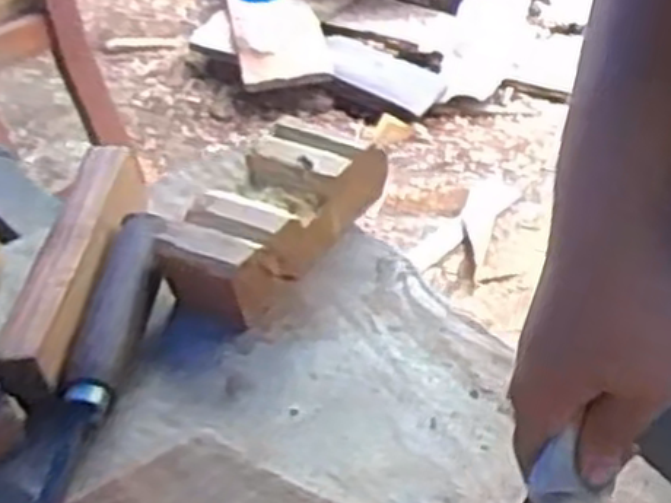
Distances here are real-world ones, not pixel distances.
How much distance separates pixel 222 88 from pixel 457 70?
47.1 centimetres

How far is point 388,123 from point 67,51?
61.9 centimetres

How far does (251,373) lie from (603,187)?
0.297m

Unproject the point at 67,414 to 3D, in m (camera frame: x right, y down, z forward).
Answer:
(-0.137, 0.087, 0.590)

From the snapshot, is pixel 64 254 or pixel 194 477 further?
pixel 64 254

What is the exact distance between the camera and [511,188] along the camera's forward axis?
179.0 centimetres

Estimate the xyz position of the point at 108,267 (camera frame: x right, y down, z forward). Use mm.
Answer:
(-125, 9, 633)

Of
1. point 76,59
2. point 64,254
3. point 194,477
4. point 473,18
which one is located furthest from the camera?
point 473,18

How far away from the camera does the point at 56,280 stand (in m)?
0.603

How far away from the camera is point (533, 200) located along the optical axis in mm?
1744

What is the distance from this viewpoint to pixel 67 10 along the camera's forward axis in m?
1.449

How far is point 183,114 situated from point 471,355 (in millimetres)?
1648

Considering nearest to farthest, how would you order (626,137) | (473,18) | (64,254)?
(626,137)
(64,254)
(473,18)

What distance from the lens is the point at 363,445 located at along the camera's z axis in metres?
0.545

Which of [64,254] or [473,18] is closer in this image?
[64,254]

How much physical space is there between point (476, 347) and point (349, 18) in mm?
1721

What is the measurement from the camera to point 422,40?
2.147 metres

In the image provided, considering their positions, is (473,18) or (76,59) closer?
(76,59)

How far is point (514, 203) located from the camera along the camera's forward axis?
1.755 meters

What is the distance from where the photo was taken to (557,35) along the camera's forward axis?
2.162m

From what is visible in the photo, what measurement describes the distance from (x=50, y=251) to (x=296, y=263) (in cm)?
13.4

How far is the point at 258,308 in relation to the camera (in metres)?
0.623

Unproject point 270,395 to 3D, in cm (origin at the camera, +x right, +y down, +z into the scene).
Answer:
(-3.3, 8.0, 58.3)
